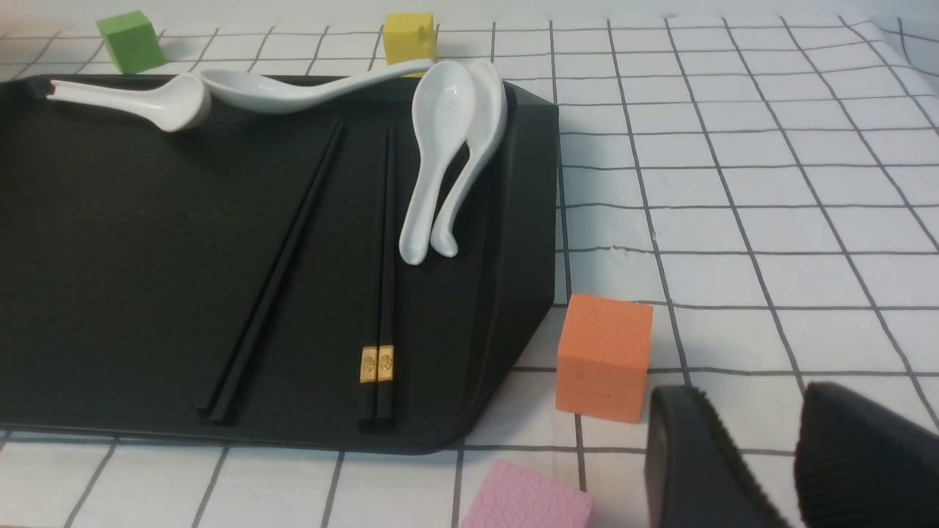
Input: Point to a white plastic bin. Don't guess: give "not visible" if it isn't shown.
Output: not visible
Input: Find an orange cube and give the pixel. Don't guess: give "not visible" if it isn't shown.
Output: 604,355
